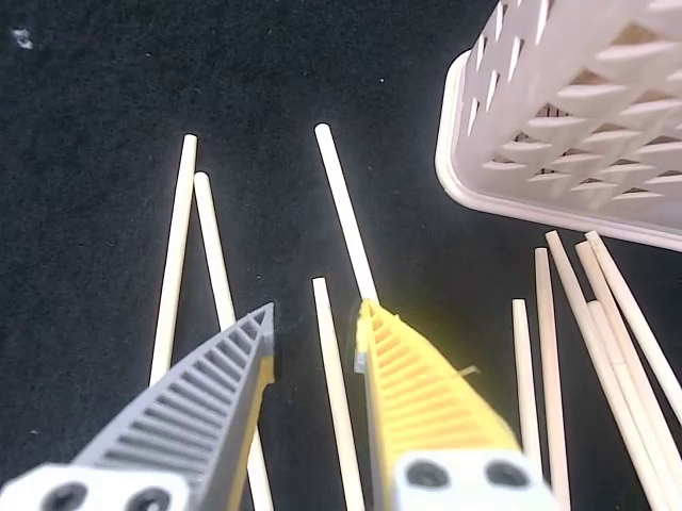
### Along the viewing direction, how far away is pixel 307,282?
approximately 17.6 cm

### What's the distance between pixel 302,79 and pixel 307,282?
approximately 8.3 cm

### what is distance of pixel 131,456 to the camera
approximately 7.9 cm

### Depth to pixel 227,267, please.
approximately 17.5 cm

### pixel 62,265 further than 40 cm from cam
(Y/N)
N

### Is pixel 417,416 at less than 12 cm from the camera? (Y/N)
Y

